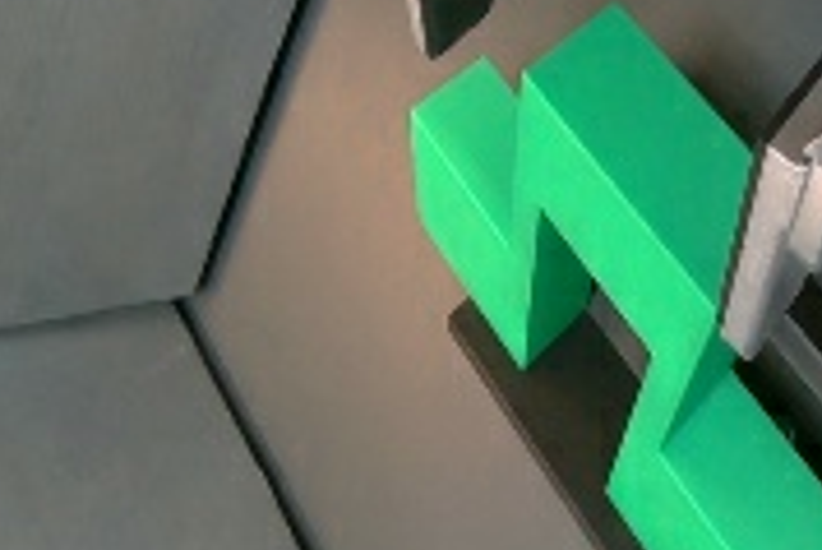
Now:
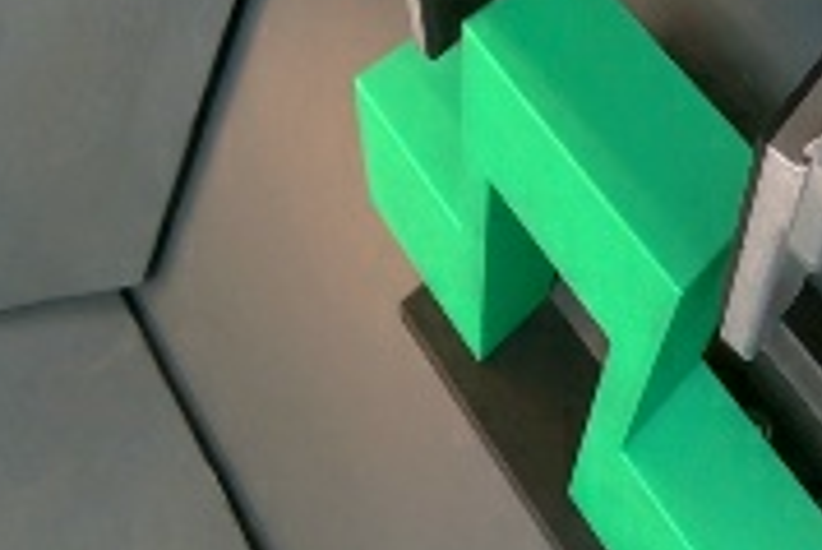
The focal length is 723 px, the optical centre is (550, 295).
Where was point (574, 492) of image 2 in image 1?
[612, 491]
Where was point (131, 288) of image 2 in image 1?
[183, 298]
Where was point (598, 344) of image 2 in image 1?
[634, 354]
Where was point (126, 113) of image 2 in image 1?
[184, 134]
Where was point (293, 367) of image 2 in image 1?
[339, 373]
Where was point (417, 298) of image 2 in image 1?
[464, 311]
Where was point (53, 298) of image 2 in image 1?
[110, 306]
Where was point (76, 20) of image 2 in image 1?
[139, 49]
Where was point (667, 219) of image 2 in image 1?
[706, 248]
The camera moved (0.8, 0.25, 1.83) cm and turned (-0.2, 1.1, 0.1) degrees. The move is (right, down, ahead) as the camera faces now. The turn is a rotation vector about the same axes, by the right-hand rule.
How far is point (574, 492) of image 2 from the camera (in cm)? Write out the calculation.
Match in image 1: (612, 491)
Lens distortion: small, but non-square pixels can throw off triangulation
Depth ≈ 20.9 cm
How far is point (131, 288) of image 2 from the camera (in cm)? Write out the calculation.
Match in image 1: (183, 298)
Lens distortion: small
Without the rotation = (183, 298) rotated by (0.2, -1.1, -0.1) degrees = (165, 296)
Shift in x = 165 - 131 = 34 px
Pixels from centre = 165 - 550 = -385 px
Depth = (focal length · move right - pixels from centre · move ahead) / shift = (723 · 0.8 - (-385) · 1.83) / 34 = (578.4 - (-704.55)) / 34 = 1282.95 / 34 = 37.7 cm
